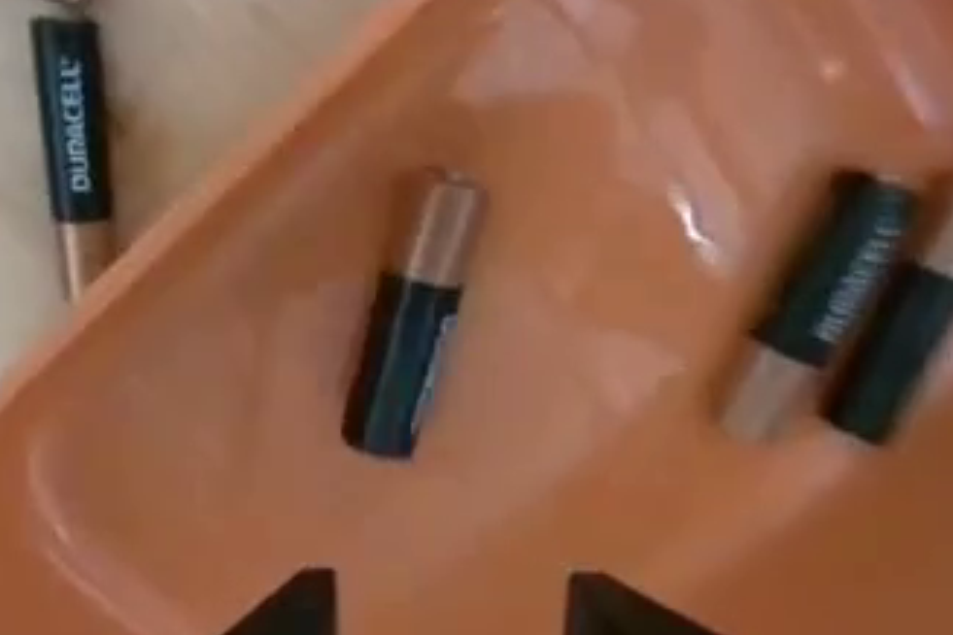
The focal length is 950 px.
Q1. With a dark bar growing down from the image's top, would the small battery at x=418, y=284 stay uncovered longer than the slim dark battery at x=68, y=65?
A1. yes

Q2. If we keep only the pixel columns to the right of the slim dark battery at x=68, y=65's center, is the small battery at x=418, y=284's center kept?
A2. yes

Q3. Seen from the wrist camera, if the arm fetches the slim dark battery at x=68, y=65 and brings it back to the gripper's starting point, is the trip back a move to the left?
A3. no

